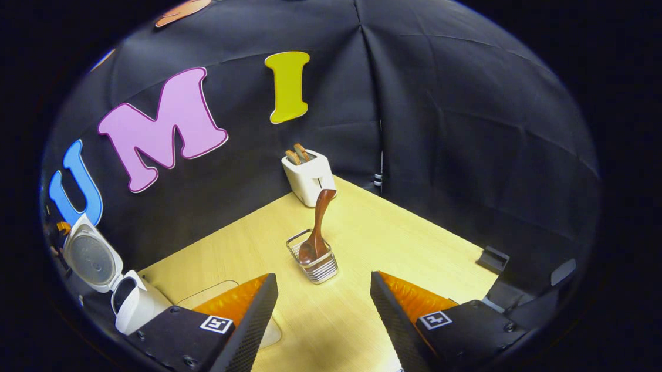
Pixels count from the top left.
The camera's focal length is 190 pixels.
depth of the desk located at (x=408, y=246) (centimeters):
41
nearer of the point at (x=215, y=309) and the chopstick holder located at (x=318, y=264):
point at (x=215, y=309)
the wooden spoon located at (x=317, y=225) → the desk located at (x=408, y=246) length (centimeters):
24
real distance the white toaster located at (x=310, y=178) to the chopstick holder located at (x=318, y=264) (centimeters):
33
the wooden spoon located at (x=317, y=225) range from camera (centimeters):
34
